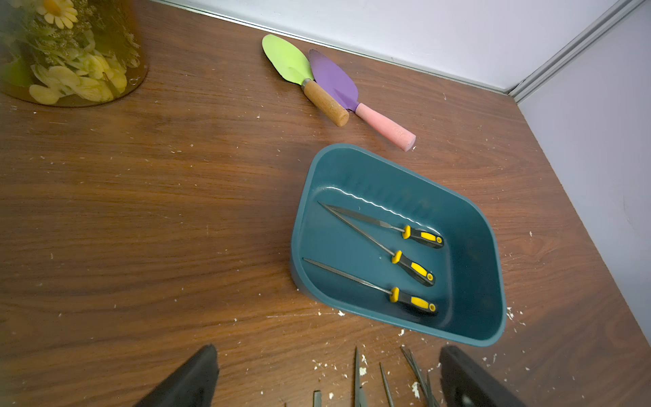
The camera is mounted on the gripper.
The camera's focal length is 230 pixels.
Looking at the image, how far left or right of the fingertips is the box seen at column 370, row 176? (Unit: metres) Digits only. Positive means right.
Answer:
+0.058
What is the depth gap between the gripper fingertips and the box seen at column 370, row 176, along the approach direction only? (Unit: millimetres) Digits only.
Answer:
223
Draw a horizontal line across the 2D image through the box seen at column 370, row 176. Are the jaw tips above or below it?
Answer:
below
